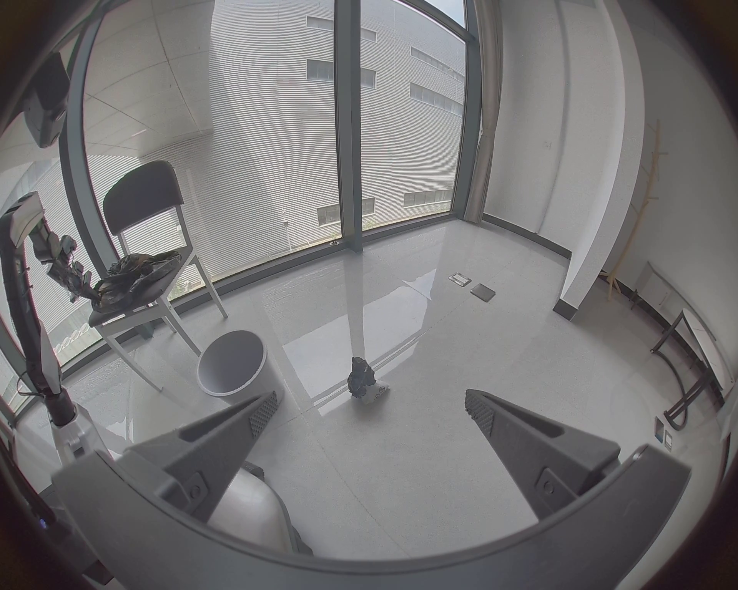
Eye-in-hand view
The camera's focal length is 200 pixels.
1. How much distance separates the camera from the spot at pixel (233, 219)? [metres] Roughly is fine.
0.97 meters.
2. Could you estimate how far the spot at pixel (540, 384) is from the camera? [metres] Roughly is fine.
0.62 meters.
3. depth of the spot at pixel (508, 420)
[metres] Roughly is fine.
0.06 meters.
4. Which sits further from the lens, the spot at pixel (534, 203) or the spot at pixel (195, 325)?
The spot at pixel (534, 203).
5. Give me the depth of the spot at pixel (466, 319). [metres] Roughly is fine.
0.92 meters.
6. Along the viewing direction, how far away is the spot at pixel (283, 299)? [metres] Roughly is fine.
1.03 meters.
